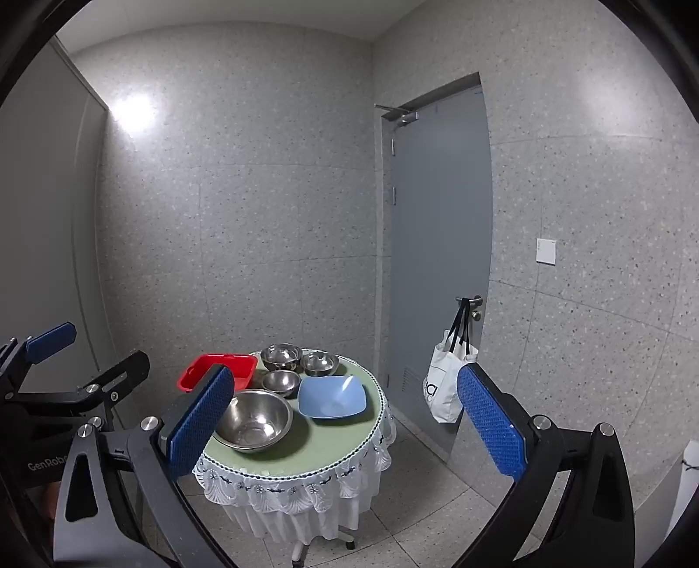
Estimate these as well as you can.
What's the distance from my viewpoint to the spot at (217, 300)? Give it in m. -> About 1.483 m.
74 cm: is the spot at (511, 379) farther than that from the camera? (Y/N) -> Y
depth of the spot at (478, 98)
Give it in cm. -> The spot at (478, 98) sits about 94.3 cm away.
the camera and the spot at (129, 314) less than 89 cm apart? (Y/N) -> N
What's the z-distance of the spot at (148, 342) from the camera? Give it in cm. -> Approximately 132.5 cm.
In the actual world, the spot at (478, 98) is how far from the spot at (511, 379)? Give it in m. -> Looks like 1.287 m.
